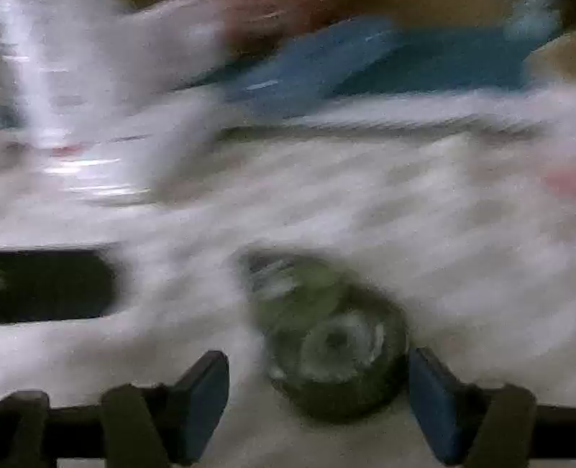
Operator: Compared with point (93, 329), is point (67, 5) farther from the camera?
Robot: Yes.
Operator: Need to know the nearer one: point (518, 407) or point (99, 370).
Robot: Point (518, 407).
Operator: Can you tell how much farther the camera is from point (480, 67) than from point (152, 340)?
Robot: 12.3 cm.
